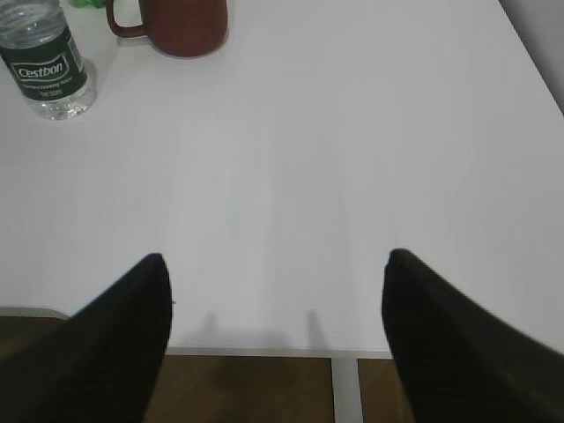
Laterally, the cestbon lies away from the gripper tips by 17 cm to the left.
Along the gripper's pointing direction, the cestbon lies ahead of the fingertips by 25 cm.
